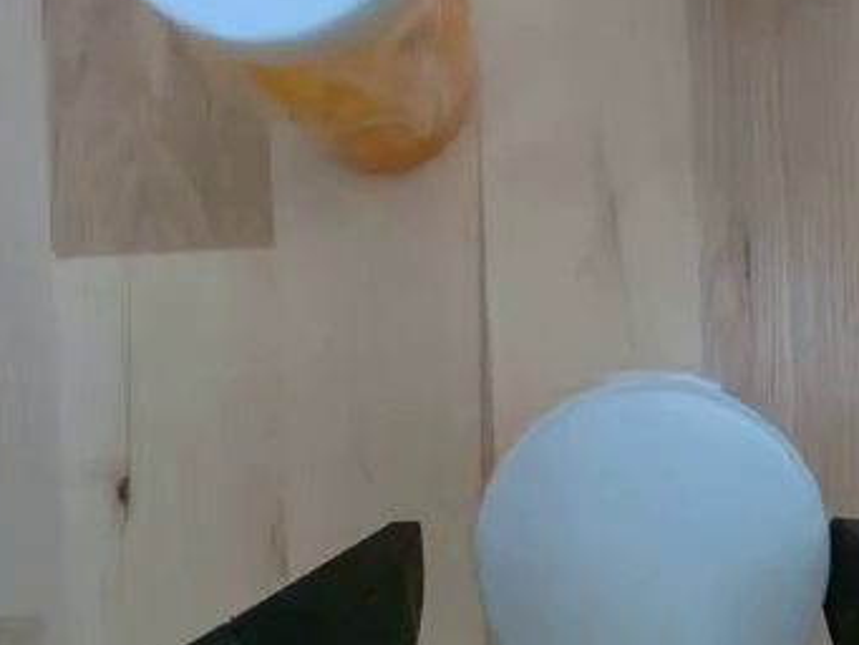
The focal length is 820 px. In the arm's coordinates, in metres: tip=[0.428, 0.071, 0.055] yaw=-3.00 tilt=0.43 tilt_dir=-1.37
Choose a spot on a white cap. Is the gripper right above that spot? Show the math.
White cap: pixel (653, 527)
Going straight down, the gripper lands at: (631, 559)
Offset right in the picture ~ 0.002 m
Offset up in the picture ~ 0.005 m
Picture right, in the arm's axes = (cos(yaw), sin(yaw)) = (cos(-3.00), sin(-3.00)) = (-0.990, -0.141)
Picture up, in the arm's axes = (-sin(yaw), cos(yaw)) = (0.141, -0.990)
Move = offset right * picture right + offset up * picture up = 0.002 * (-0.990, -0.141) + 0.005 * (0.141, -0.990) = (-0.001, -0.005) m
New position = tip + move = (0.428, 0.071) + (-0.001, -0.005) = (0.427, 0.066) m
Distance to move = sqrt((-0.001)**2 + (-0.005)**2) = 0.005 m
Lined up (within 0.02 m)? 0.005 < 0.02, so yes
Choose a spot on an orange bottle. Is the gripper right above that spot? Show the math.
Orange bottle: pixel (346, 31)
Going straight down, the gripper lands at: (631, 559)
Offset right in the picture ~ -0.037 m
Offset up in the picture ~ 0.067 m
Picture right, in the arm's axes = (cos(yaw), sin(yaw)) = (cos(-3.00), sin(-3.00)) = (-0.990, -0.141)
Picture up, in the arm's axes = (-sin(yaw), cos(yaw)) = (0.141, -0.990)
Move = offset right * picture right + offset up * picture up = -0.037 * (-0.990, -0.141) + 0.067 * (0.141, -0.990) = (0.046, -0.061) m
New position = tip + move = (0.428, 0.071) + (0.046, -0.061) = (0.474, 0.010) m
Distance to move = sqrt(0.046**2 + (-0.061)**2) = 0.076 m
Lined up (within 0.02 m)? 0.076 >= 0.02, so no
